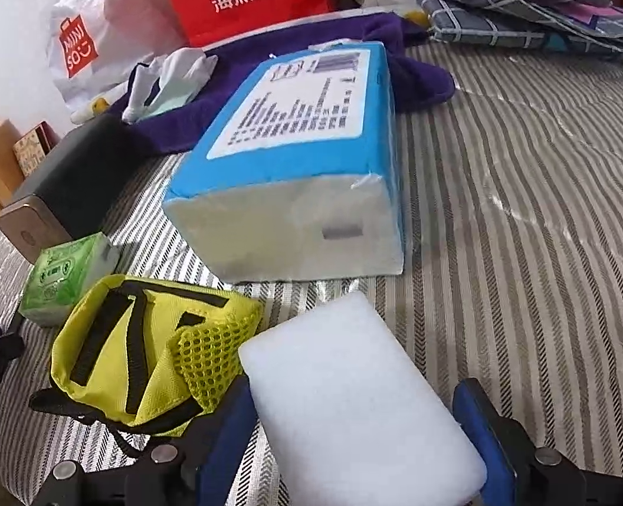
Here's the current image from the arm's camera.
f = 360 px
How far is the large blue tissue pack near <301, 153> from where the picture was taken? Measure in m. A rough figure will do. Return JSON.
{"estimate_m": 0.13}
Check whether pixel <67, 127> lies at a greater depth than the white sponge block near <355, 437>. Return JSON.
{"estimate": true}
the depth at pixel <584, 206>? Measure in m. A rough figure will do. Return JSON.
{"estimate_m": 0.15}
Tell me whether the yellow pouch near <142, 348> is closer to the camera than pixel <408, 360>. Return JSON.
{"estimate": false}
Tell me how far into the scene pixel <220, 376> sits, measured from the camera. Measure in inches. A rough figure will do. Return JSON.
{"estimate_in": 5}
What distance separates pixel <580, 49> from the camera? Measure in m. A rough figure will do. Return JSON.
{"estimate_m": 0.27}
